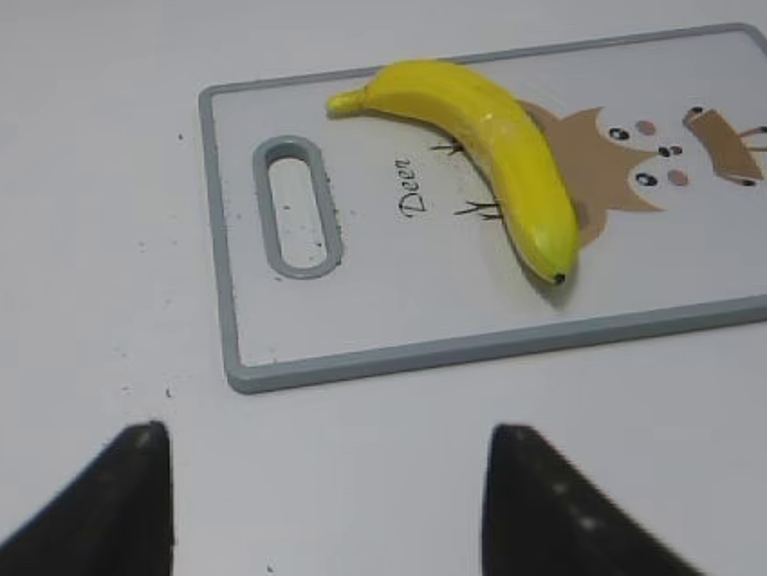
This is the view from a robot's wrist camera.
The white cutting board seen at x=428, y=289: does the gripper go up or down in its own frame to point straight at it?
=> Down.
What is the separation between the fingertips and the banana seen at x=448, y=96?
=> 411 millimetres.
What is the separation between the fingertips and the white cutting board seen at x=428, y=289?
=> 330 millimetres.
